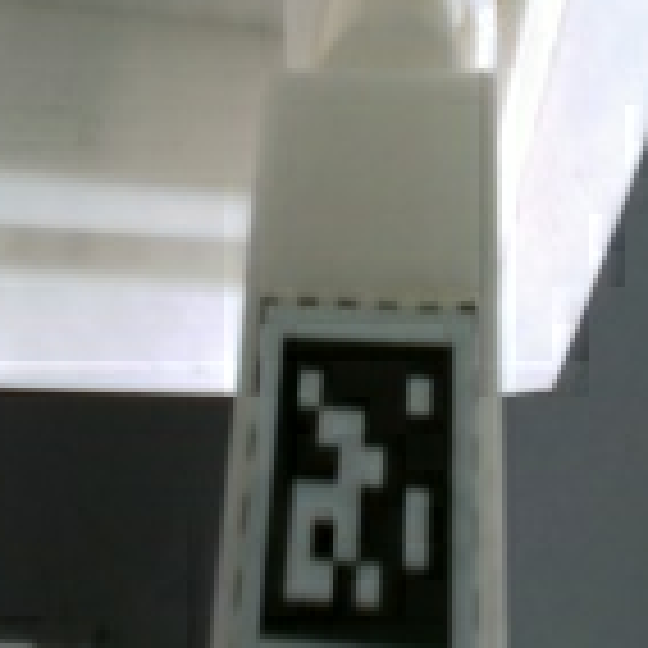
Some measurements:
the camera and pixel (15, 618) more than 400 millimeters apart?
no
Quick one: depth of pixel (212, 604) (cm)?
about 25.3 centimeters
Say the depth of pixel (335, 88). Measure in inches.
about 3.7 inches
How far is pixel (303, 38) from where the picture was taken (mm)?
about 109 millimeters
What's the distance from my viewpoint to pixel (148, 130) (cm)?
about 12.8 centimeters
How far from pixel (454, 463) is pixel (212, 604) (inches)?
about 7.4 inches
